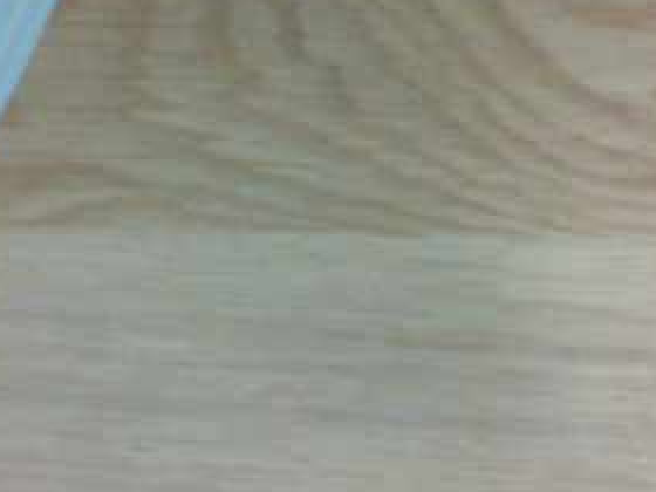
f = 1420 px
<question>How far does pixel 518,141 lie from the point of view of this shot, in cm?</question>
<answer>20.2 cm</answer>
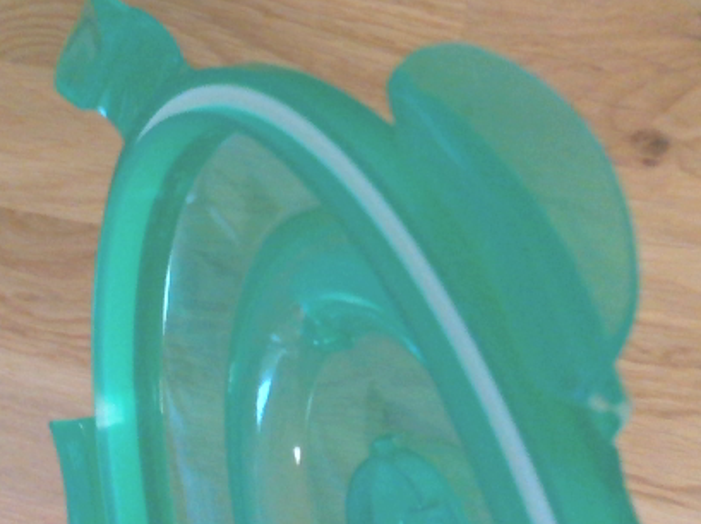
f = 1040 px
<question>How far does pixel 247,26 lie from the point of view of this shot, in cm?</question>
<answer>34.2 cm</answer>
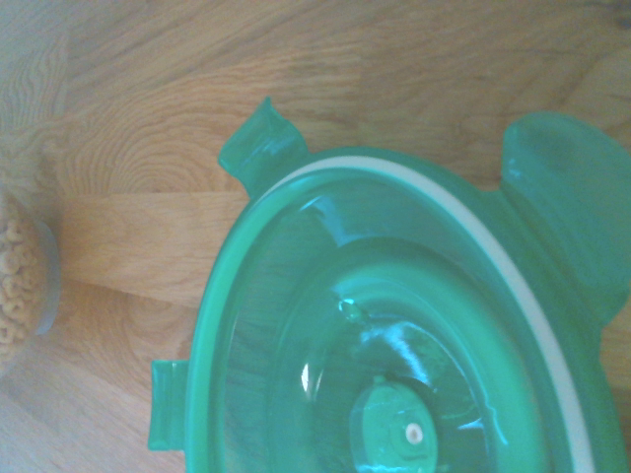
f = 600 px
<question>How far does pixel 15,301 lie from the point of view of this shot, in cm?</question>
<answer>32.9 cm</answer>
